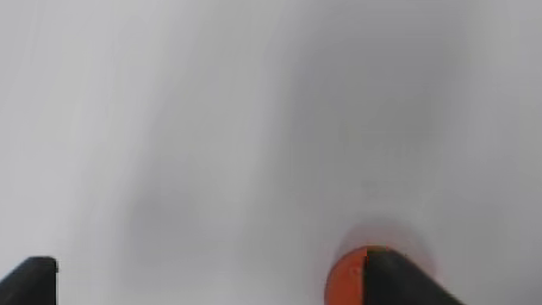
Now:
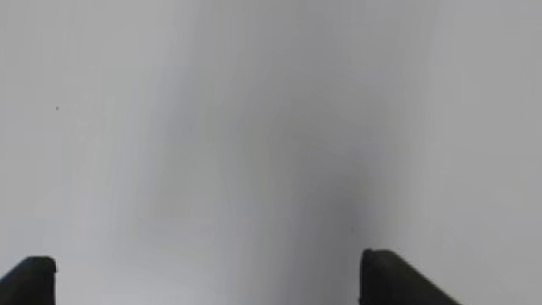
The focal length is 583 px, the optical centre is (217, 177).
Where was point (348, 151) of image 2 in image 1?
out of view
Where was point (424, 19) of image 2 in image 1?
out of view
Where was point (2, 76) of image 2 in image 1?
out of view
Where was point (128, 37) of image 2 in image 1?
out of view
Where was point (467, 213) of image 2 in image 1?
out of view
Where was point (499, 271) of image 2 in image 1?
out of view
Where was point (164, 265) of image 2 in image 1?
out of view
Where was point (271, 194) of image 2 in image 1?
out of view
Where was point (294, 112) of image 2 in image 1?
out of view
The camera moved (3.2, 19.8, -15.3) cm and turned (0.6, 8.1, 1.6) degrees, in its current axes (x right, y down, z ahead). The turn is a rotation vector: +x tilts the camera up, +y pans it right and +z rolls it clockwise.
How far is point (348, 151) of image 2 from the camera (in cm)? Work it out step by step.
In image 1: out of view, so can't triangulate
Depth ≈ 32.5 cm
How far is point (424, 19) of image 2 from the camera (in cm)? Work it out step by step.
In image 1: out of view, so can't triangulate
Depth ≈ 33.0 cm
